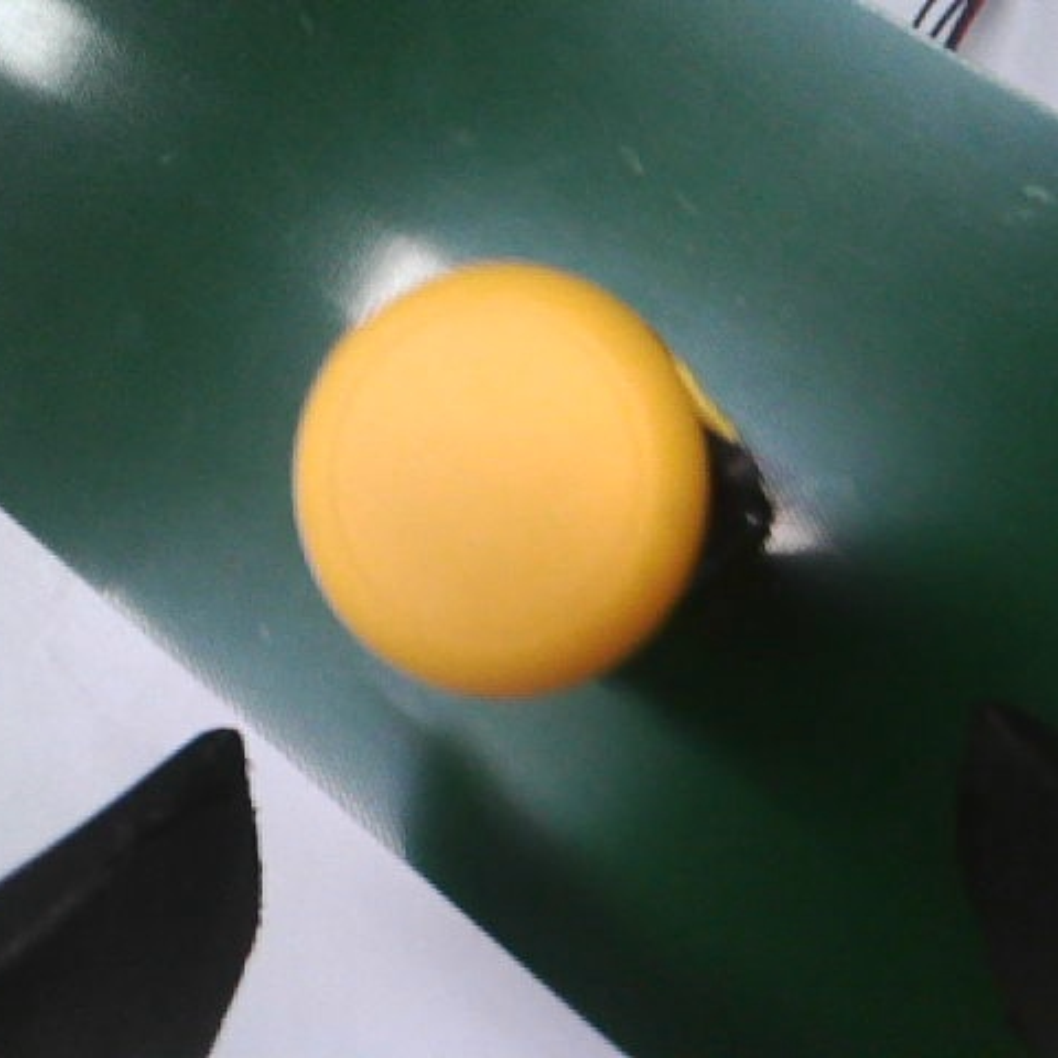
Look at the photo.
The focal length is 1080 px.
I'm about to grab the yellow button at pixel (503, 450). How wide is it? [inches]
1.4 inches.
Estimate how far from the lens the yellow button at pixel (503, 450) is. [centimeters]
8.8 centimeters.
